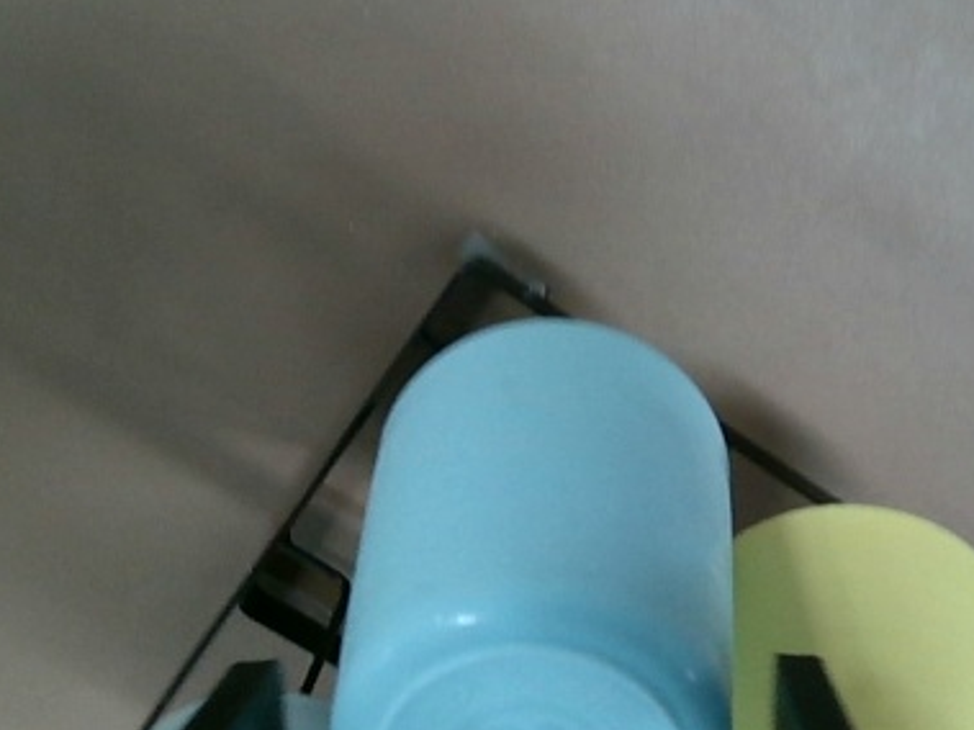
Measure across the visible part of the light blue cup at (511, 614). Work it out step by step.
Physical size ≈ 6.2 cm
Endpoints: (350, 611), (730, 620)
Apparent size = sqrt((730 - 350)^2 + (620 - 611)^2) = 380 px
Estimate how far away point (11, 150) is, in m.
0.28
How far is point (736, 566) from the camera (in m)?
0.21
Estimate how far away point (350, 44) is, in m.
0.27
